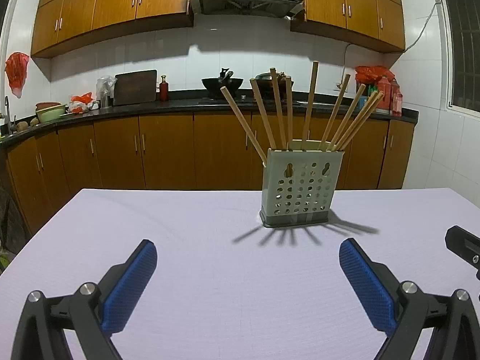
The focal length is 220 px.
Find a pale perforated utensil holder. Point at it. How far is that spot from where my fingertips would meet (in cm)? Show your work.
Where the fingertips would meet: at (249, 238), depth ~ 13.1 cm
Pale perforated utensil holder: at (299, 183), depth ~ 36.3 cm
Forward = object depth - fingertip depth = 36.3 - 13.1 = 23.2 cm
Right of the fingertips ~ 8.3 cm
Down from the fingertips ~ -3.0 cm
Distance = sqrt(forward**2 + right**2 + down**2) = sqrt(23.2**2 + 8.3**2 + (-3.0)**2) = 24.8 cm
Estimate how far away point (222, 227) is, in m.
0.384
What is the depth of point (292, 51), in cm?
178.1
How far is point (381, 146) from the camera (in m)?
1.639
